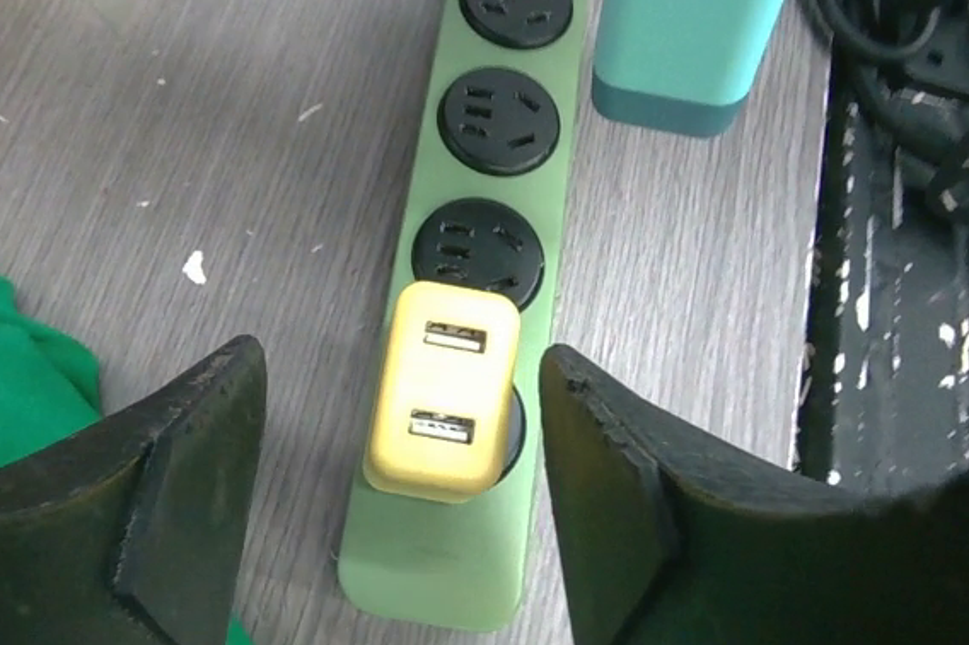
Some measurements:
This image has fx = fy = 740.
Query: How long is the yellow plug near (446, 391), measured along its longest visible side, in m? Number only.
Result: 0.041
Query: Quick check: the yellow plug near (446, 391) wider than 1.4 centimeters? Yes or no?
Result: Yes.
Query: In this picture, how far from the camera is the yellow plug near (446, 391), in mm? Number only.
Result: 142
